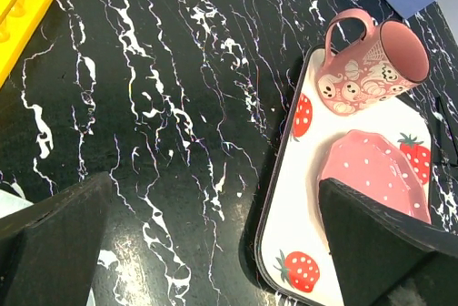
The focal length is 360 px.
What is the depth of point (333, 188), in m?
0.132
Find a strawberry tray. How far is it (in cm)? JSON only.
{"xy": [295, 262], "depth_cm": 40.1}
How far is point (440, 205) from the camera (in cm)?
55.8
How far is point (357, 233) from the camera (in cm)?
11.0
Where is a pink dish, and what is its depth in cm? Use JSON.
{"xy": [363, 161], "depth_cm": 48.9}
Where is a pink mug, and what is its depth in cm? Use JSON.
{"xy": [384, 64], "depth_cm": 40.4}
